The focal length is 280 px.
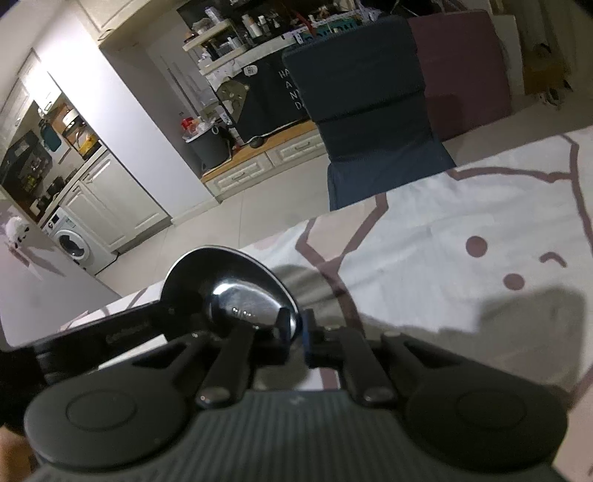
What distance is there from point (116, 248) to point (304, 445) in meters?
2.87

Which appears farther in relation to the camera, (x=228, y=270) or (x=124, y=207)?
(x=124, y=207)

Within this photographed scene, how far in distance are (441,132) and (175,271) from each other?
5.604 feet

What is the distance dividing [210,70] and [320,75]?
1.10 meters

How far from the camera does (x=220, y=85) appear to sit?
1.45 m

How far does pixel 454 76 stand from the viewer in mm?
1141

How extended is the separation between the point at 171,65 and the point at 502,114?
237.8cm

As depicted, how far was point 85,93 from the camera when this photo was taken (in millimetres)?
1173

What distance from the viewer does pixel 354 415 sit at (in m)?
0.05

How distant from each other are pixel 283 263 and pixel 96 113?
1.92m

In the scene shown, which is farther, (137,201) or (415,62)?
(137,201)

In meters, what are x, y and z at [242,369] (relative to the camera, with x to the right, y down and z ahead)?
(-0.014, 0.032, 0.068)

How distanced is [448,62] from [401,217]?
1.52 meters

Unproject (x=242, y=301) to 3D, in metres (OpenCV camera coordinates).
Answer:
(-0.039, 0.036, 0.192)

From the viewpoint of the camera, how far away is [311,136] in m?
1.68

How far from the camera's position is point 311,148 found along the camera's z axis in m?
1.74

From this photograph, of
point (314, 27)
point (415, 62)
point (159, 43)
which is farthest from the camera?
point (159, 43)

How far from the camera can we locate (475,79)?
115.2 cm

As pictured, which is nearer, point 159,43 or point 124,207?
point 159,43

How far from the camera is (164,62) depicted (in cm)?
151.3

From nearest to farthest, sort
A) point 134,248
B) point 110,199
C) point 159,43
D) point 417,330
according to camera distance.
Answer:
point 417,330 → point 159,43 → point 110,199 → point 134,248

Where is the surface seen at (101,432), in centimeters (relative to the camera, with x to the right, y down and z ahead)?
(-3.9, 3.6, 3.5)

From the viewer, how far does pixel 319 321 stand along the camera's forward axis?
0.22 meters
